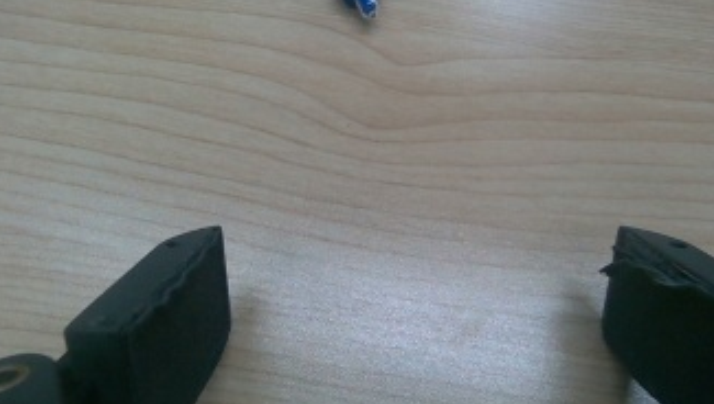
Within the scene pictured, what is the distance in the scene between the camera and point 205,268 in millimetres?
81

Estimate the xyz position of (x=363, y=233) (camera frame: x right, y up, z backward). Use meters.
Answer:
(0.002, -0.008, -0.115)

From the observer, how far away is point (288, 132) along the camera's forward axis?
13.1cm

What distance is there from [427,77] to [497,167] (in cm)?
3.6

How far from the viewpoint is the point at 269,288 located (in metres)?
0.109

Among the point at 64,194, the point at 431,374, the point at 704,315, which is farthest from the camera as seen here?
the point at 64,194

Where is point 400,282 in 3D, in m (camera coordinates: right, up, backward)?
(0.010, -0.018, -0.109)

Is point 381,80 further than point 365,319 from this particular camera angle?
Yes

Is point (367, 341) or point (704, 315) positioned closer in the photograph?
point (704, 315)

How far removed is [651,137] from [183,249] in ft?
0.397

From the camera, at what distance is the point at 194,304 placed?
0.076 meters

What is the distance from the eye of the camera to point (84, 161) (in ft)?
0.421

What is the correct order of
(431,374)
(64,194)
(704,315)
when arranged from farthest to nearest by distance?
(64,194)
(431,374)
(704,315)

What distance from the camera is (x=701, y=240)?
11.2 centimetres

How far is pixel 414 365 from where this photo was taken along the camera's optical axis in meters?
0.099

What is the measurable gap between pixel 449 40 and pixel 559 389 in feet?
0.338

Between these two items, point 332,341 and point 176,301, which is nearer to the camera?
point 176,301

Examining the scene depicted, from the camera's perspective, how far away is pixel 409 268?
0.362 ft

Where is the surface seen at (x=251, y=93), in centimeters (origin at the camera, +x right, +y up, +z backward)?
(-3.0, 3.1, -13.9)

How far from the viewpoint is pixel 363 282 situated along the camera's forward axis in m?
0.109

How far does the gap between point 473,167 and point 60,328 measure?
10.4 centimetres

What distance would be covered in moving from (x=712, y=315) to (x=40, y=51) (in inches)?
7.10

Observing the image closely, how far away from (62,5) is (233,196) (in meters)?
0.098
